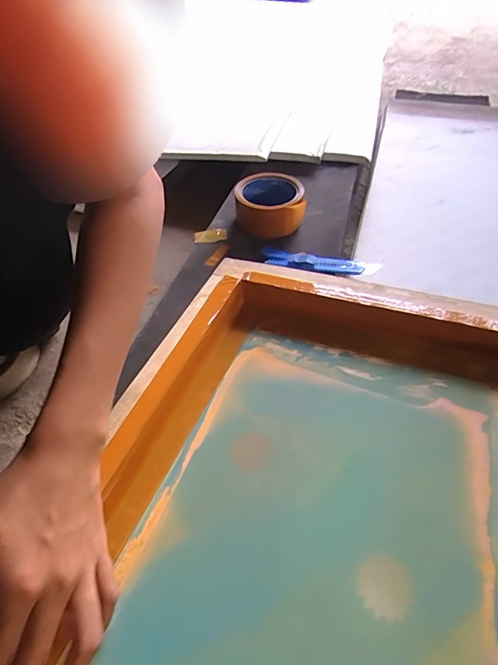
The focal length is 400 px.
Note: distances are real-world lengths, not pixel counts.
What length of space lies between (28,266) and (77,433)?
35.1cm

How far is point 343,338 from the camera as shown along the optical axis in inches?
17.45

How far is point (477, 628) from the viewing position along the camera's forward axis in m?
0.25

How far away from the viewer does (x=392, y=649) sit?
24.3 centimetres

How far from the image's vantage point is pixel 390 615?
255 mm

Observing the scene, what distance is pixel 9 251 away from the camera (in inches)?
19.96

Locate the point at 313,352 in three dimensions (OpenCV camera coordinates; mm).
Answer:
(66, 21, 411)

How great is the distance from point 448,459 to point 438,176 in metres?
0.55

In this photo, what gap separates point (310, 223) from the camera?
57.8 centimetres

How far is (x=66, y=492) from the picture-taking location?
0.24 meters

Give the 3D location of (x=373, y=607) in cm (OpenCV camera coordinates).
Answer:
(8.1, 17.9, 25.9)

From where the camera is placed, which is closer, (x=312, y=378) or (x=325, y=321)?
(x=312, y=378)

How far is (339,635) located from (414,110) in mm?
897

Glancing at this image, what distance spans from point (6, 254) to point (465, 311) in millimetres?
536

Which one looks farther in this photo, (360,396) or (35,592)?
(360,396)

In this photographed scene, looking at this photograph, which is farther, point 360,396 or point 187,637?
point 360,396

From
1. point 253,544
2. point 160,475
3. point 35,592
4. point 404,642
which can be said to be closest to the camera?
point 35,592

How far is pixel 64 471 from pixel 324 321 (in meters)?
0.29

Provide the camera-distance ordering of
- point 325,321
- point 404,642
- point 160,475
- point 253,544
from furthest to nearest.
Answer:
point 325,321, point 160,475, point 253,544, point 404,642

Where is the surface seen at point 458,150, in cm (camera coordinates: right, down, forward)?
(38.0, -33.0, 72.5)

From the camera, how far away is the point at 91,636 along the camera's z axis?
0.749 ft

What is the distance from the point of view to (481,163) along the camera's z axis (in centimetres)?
68.5

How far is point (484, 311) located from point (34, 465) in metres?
0.40
